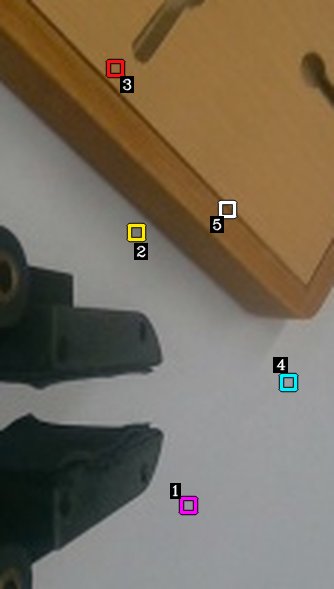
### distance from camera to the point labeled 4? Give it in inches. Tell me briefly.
Roughly 8.3 inches.

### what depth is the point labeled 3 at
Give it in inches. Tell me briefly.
Estimated at 6.0 inches.

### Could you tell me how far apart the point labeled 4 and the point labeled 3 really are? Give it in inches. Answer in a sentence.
I'd say 4.5 inches.

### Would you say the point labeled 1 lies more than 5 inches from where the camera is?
yes

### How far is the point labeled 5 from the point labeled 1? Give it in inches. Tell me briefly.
Around 3.5 inches, point to point.

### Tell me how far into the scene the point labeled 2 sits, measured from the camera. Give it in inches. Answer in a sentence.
I'd say 7.1 inches.

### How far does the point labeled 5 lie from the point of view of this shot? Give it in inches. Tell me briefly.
Roughly 6.7 inches.

